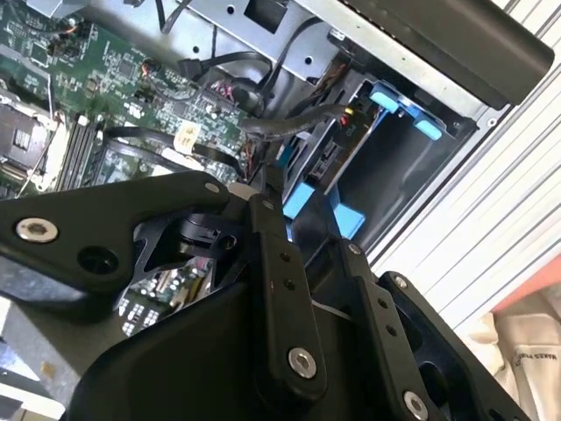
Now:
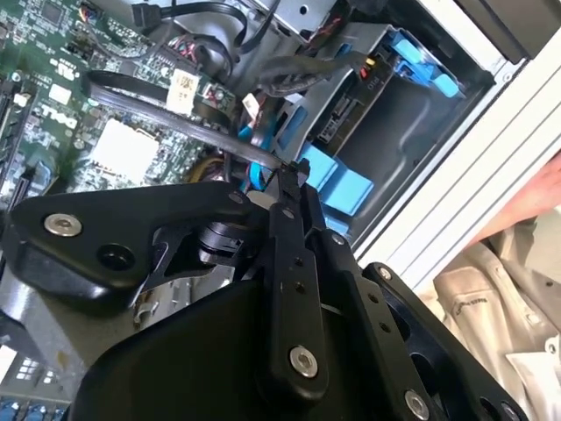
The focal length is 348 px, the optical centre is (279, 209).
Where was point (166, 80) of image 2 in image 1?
[209, 116]
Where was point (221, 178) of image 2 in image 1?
hidden
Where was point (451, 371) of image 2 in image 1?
on the gripper
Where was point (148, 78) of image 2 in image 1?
[196, 115]
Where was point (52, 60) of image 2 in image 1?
[125, 103]
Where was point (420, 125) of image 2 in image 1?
[421, 163]
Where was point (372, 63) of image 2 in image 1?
[351, 112]
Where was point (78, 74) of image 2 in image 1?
[142, 114]
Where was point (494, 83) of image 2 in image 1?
[478, 128]
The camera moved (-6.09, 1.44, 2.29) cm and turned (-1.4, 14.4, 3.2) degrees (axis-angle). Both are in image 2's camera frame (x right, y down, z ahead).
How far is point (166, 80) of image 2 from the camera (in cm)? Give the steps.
Match in image 1: (209, 116)
Lens distortion: small
With the camera's turn undone = (209, 116) rotated by (1.4, -14.4, -3.2) degrees = (104, 105)
Disparity in x = 104 - 166 = -62 px
Pixels from centre = 104 - 279 = -175 px
Depth = (focal length × move right - pixels from centre × move ahead) / disparity = (348 × (-6.09) - (-175) × 2.29) / (-62) = (-2119.32 - (-400.75)) / (-62) = -1718.57 / (-62) = 27.7 cm
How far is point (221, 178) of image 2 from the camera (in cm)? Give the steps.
Match in image 1: hidden, so can't triangulate
Depth ≈ 28.1 cm
